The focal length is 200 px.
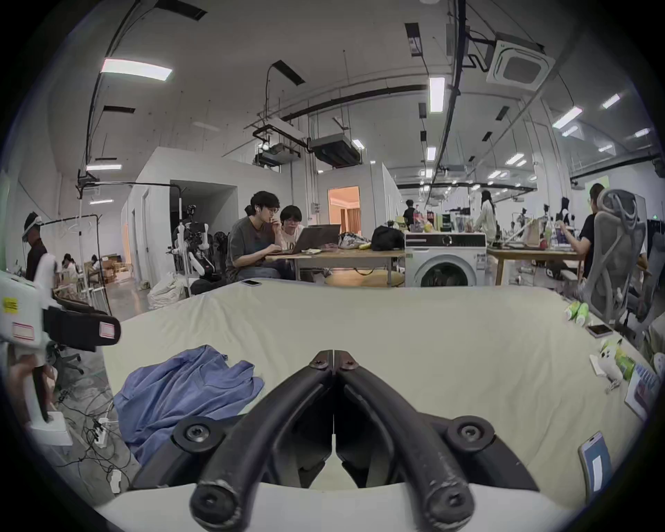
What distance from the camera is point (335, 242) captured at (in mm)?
1712

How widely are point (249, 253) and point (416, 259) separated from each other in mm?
1287

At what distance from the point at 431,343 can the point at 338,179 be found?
21.416ft

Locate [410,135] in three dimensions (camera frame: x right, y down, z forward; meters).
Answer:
(3.252, -5.422, 6.624)

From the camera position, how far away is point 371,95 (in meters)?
2.912

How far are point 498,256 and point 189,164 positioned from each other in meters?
5.355

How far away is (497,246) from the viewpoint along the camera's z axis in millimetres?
1057

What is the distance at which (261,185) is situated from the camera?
5311 millimetres

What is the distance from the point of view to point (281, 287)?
1.147 meters

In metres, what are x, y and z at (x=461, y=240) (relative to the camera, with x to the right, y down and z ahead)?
(0.854, -0.173, 1.122)

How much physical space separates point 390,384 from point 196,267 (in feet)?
10.176

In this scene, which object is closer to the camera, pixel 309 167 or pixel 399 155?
pixel 309 167

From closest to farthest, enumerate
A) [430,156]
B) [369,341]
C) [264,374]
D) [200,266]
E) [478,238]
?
[264,374] < [369,341] < [478,238] < [200,266] < [430,156]

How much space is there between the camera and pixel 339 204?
6443 mm

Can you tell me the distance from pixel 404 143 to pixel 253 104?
5.996m

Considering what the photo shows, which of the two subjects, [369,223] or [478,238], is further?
[369,223]

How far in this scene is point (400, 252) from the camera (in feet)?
3.912

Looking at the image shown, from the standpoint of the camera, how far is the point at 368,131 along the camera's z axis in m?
6.552

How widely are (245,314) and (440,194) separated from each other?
869.3cm

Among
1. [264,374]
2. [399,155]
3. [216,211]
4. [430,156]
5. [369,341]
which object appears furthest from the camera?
[399,155]

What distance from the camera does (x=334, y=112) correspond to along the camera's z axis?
5.448 metres

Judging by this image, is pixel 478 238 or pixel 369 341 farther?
pixel 478 238

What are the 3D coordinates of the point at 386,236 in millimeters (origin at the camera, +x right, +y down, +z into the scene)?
(362, -198, 1280)
